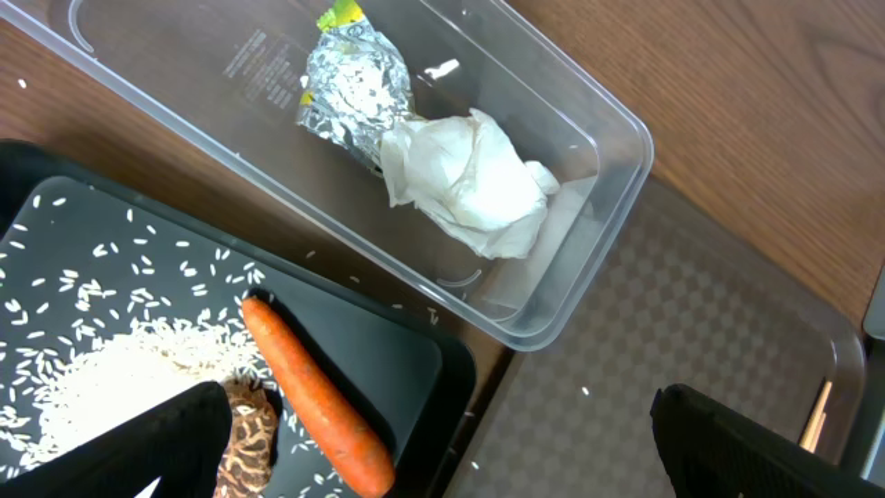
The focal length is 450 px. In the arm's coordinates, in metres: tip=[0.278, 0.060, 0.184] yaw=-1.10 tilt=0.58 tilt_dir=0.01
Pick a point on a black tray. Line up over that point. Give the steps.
Black tray: pixel (357, 331)
Spot straight below the gripper: (356, 317)
Gap right in the picture ≈ 0.001 m
Gap up in the picture ≈ -0.009 m
Picture right, in the arm's axes = (cos(yaw), sin(yaw)) = (cos(-1.10), sin(-1.10)) = (0.454, -0.891)
Picture up, in the arm's axes = (-sin(yaw), cos(yaw)) = (0.891, 0.454)
Move = gap right × picture right + gap up × picture up = 0.001 × (0.454, -0.891) + (-0.009) × (0.891, 0.454) = (-0.008, -0.005) m
New position = tip + move = (0.278, 0.060) + (-0.008, -0.005) = (0.270, 0.055) m
Distance to move = √((-0.008)² + (-0.005)²) = 0.009 m
Lined up already (within 0.02 m)? 0.009 < 0.02, so yes
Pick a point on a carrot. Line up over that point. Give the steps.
Carrot: pixel (354, 450)
Spot straight below the gripper: (356, 317)
Gap right in the picture ≈ -0.002 m
Gap up in the picture ≈ -0.072 m
Picture right, in the arm's axes = (cos(yaw), sin(yaw)) = (cos(-1.10), sin(-1.10)) = (0.454, -0.891)
Picture up, in the arm's axes = (-sin(yaw), cos(yaw)) = (0.891, 0.454)
Move = gap right × picture right + gap up × picture up = -0.002 × (0.454, -0.891) + (-0.072) × (0.891, 0.454) = (-0.065, -0.031) m
New position = tip + move = (0.278, 0.060) + (-0.065, -0.031) = (0.213, 0.029) m
Distance to move = √((-0.065)² + (-0.031)²) = 0.072 m
Lined up already (within 0.02 m)? 0.072 ≥ 0.02, so no
